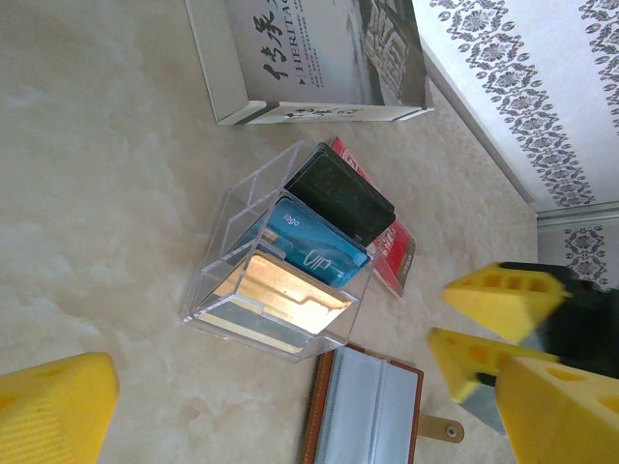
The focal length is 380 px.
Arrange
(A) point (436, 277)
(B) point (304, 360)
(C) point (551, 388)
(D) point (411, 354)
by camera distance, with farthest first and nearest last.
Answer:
(A) point (436, 277), (D) point (411, 354), (B) point (304, 360), (C) point (551, 388)

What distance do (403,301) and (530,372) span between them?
13.23 inches

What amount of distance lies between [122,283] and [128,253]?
1.7 cm

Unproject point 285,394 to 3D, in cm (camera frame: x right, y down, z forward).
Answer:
(-1.3, 11.8, 28.0)

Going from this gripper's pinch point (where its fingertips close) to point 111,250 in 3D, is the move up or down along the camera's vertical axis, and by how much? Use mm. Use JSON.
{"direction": "up", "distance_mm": 26}

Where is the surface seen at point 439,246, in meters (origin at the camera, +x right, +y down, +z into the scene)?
(0.173, 0.014, 0.483)

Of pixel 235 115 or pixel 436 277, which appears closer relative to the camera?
pixel 235 115

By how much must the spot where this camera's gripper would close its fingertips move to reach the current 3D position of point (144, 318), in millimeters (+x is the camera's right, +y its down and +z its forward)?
(-91, 13, 121)

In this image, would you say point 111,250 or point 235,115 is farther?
point 235,115

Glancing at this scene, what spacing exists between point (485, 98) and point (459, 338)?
0.511 m

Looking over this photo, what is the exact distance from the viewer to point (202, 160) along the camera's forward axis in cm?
25.3

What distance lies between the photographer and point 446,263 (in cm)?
49.1

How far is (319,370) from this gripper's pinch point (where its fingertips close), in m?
0.220

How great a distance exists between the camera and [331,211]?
0.840 ft

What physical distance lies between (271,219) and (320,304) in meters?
0.070

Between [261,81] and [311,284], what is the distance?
5.31 inches

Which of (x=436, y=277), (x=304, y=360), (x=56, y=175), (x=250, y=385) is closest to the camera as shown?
(x=56, y=175)

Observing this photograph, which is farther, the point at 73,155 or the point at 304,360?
the point at 304,360

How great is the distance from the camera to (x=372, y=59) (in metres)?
0.345

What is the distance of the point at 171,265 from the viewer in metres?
0.230

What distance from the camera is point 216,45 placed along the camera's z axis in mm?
245

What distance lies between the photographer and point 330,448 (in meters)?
0.289

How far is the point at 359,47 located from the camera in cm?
33.1

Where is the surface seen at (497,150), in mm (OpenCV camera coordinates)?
(358, -156, 696)

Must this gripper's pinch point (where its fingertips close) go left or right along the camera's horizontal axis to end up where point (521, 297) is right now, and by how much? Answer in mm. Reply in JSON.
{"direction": "right", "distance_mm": 121}

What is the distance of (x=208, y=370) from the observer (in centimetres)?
23.8

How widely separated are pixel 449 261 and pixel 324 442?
0.301m
